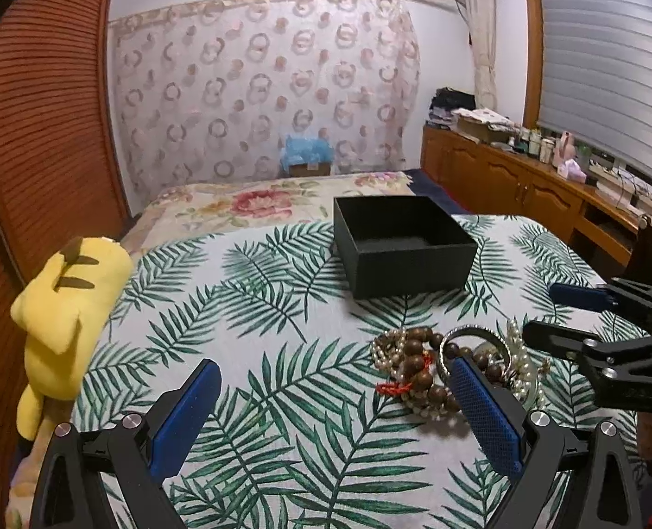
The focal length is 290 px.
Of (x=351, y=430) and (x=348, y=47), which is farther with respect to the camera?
(x=348, y=47)

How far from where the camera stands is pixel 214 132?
179.3cm

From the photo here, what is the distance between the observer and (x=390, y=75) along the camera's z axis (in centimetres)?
178.5

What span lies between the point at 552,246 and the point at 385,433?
0.420 m

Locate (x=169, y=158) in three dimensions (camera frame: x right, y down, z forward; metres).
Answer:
(-1.170, -0.800, 1.799)

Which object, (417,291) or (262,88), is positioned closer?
(417,291)

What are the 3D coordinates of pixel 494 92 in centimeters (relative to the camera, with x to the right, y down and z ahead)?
(125.9, -134.3, 160.4)

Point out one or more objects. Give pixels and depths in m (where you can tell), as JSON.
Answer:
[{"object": "black box", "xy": [401, 247]}, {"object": "palm-leaf cloth", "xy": [253, 335], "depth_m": 0.238}, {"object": "yellow plush toy", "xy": [68, 312]}, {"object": "small red tassel", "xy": [395, 386], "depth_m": 0.189}]

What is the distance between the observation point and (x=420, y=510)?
0.116 m

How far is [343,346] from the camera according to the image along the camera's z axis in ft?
0.752

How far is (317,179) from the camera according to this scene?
139.6 centimetres

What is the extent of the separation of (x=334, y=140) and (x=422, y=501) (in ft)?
7.241

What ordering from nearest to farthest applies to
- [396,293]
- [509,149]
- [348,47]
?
[396,293] < [509,149] < [348,47]

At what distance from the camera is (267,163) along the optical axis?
203.0 centimetres

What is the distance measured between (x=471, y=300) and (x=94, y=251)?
0.709 metres

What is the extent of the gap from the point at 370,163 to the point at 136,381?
222.5 cm

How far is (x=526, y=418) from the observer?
5.8 cm

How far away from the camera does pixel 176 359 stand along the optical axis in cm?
21.3
